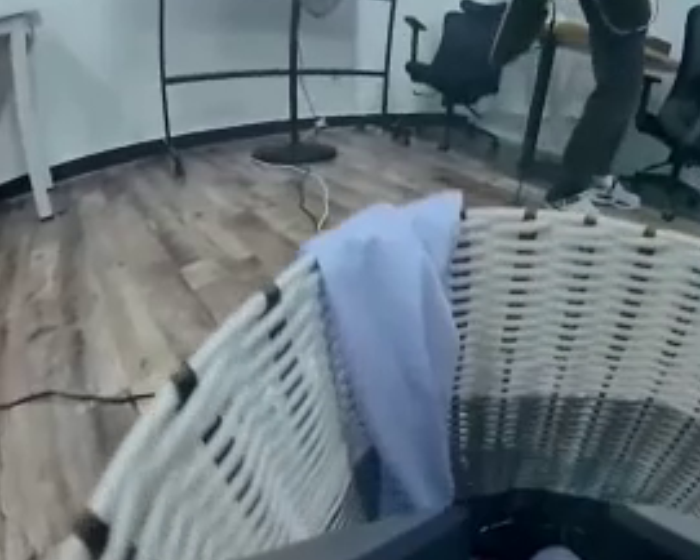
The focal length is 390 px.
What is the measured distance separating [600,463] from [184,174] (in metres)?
1.986

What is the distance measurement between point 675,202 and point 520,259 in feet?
7.390

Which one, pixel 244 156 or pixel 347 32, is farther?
pixel 347 32

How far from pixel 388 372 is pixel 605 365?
0.156 metres

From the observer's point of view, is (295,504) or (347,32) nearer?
(295,504)

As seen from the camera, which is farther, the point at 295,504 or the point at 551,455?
the point at 551,455

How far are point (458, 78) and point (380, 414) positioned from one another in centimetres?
239.9

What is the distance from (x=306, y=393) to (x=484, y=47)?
291.7 centimetres

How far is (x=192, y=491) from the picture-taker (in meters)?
0.125

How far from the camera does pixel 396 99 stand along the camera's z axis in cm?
290.3

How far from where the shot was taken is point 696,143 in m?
1.227

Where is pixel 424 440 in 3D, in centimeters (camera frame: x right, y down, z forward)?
(4.1, 9.8, 22.7)

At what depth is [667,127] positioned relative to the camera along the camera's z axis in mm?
1316

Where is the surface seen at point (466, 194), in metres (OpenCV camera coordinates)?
(0.450, -0.356, 1.541)

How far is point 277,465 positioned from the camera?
6.76 inches

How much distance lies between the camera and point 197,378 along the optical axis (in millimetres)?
129

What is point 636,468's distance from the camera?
247 millimetres

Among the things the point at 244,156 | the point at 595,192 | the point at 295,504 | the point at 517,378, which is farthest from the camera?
the point at 244,156

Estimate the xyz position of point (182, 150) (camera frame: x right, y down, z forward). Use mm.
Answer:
(-966, -707, 2306)

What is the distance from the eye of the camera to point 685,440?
207mm

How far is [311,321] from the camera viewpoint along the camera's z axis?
0.184 meters

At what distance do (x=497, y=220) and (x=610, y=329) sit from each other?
0.108 meters

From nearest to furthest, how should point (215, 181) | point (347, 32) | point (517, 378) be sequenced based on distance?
point (517, 378) < point (215, 181) < point (347, 32)
